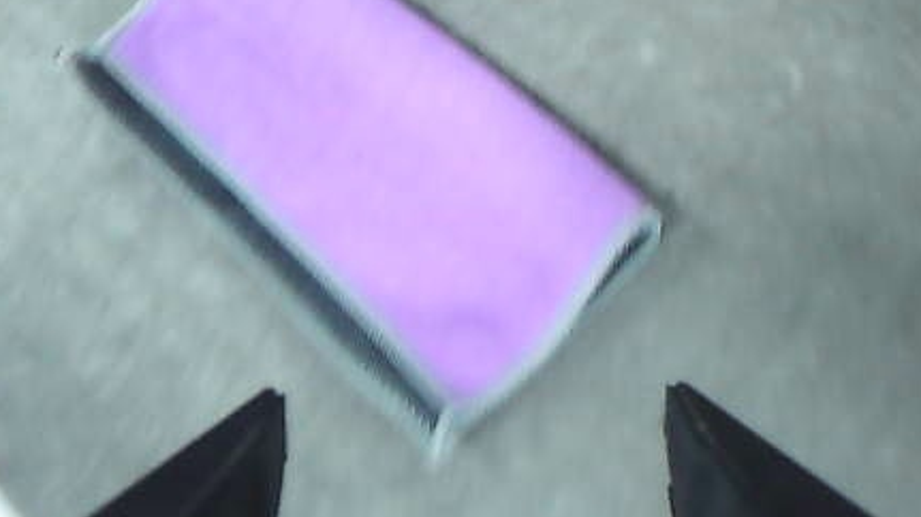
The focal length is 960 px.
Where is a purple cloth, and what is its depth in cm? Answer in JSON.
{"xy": [464, 225], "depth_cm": 35.5}
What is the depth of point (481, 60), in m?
0.379
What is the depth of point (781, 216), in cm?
32.1
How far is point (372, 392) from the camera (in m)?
0.356
